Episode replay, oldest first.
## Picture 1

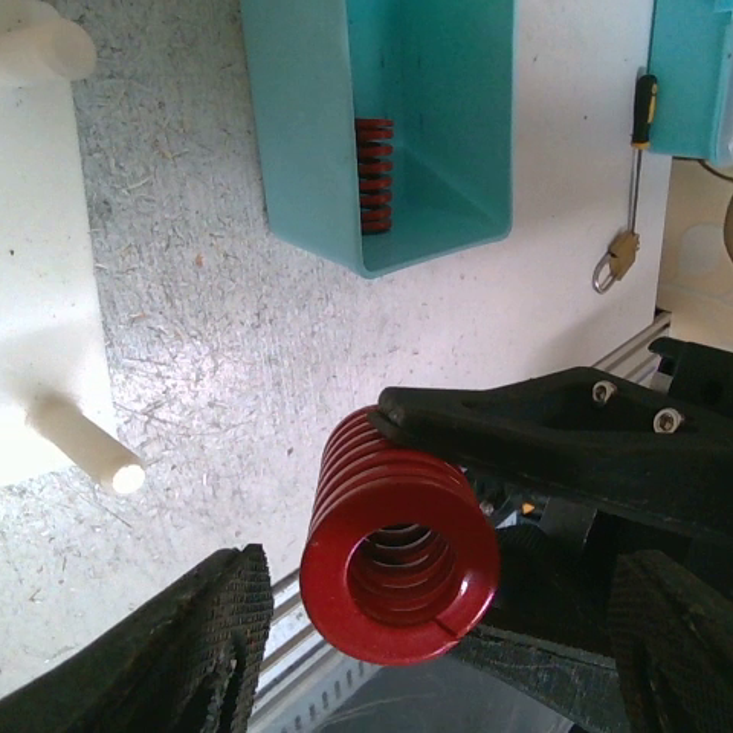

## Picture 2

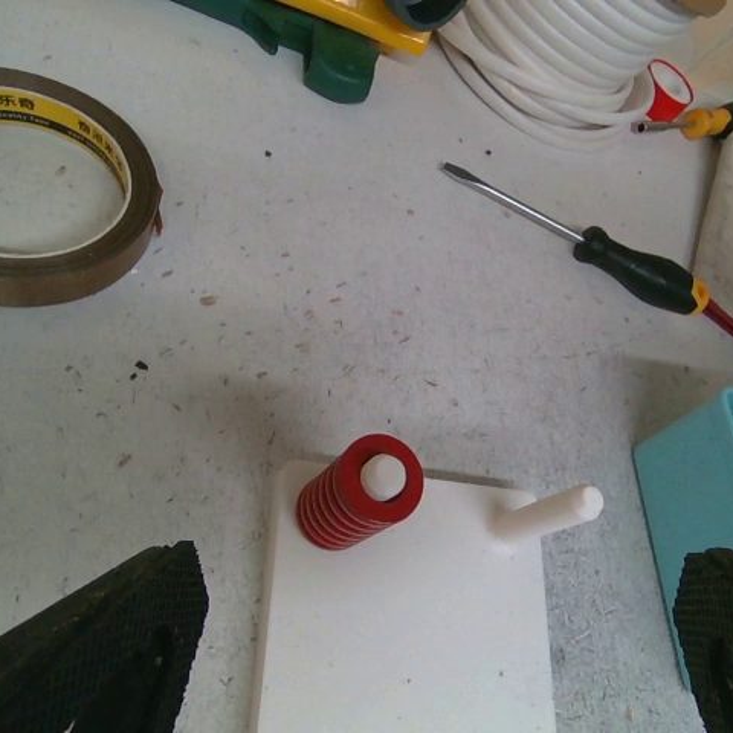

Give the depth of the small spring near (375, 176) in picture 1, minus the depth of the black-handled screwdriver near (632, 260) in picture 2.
-10 cm.
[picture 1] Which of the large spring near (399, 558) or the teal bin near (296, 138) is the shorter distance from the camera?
The large spring.
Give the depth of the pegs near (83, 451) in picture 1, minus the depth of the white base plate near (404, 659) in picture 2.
-3 cm.
